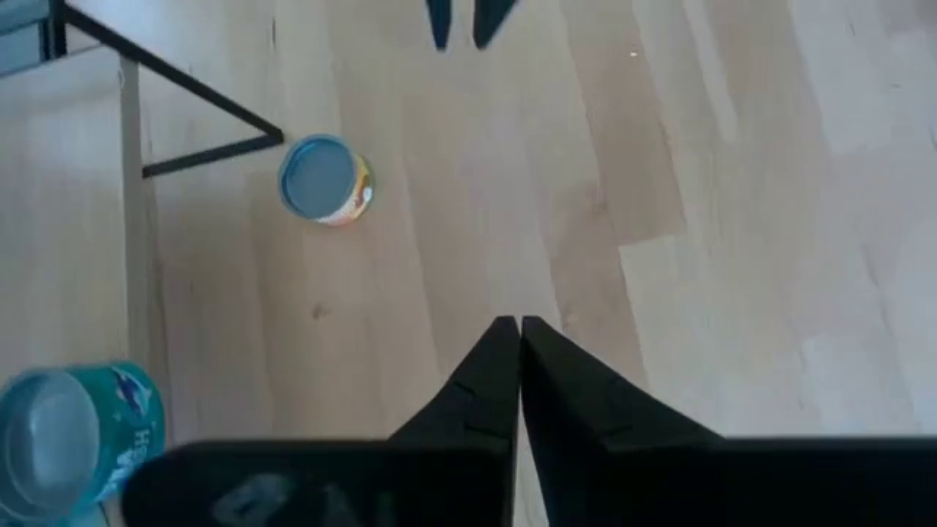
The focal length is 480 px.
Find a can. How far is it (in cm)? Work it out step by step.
Position in the image: (327, 177)
Edge pixels: (283, 164), (373, 196)
Size in the image = sqrt((373 - 283)^2 + (196 - 164)^2) = 96 px
True size: about 7.1 cm
Distance = focal length * true size / size in the image = 480 * 7.1 / 96 = 35.5 cm
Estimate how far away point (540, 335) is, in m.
0.092
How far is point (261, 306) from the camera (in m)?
0.389
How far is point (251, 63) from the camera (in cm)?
41.6
